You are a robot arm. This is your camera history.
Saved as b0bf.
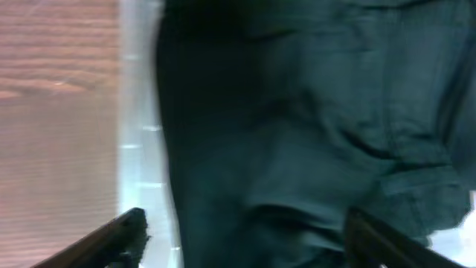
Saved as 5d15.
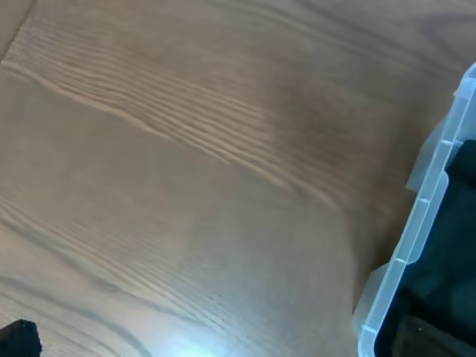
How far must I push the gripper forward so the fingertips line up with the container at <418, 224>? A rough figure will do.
18 centimetres

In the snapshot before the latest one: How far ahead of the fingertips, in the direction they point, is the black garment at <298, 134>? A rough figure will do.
17 centimetres

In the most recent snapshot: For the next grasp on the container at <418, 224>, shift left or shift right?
right

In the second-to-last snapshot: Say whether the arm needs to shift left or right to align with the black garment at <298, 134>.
right

